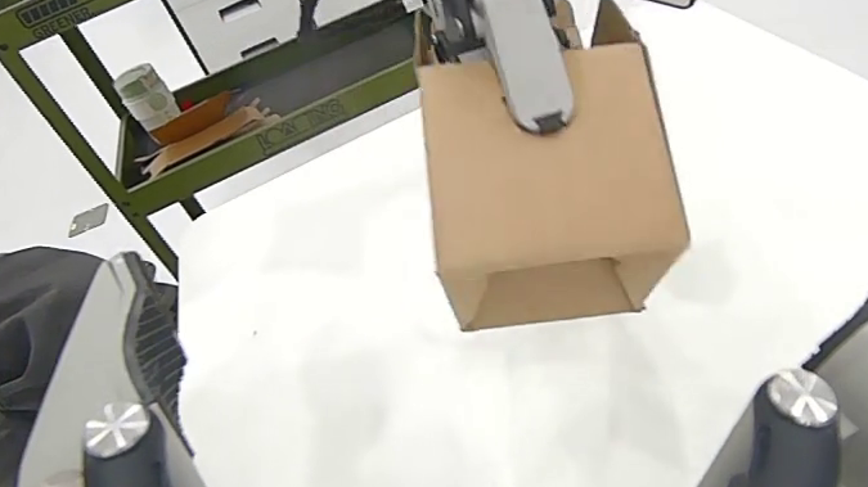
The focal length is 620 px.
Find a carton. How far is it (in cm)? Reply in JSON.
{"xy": [571, 224], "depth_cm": 19.6}
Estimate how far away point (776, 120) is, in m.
0.48
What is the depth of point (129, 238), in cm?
174.5
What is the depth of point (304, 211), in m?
0.58
